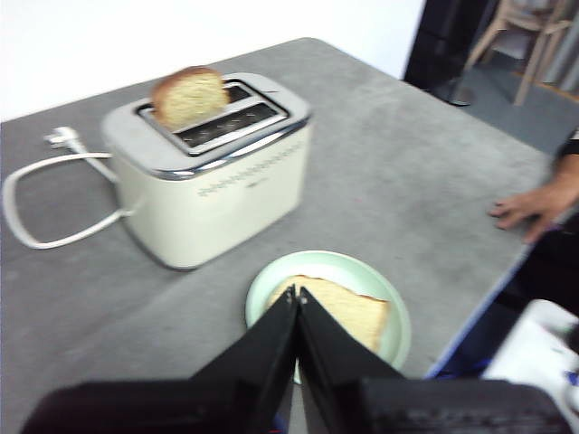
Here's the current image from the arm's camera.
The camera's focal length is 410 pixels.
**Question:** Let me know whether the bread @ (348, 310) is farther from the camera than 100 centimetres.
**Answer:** nope

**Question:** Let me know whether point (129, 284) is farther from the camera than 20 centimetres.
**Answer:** yep

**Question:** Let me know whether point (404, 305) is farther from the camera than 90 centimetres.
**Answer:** nope

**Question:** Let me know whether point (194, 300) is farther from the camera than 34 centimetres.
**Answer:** yep

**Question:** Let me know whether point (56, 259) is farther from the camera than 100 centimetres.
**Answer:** nope

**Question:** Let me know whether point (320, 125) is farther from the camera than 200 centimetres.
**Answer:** nope

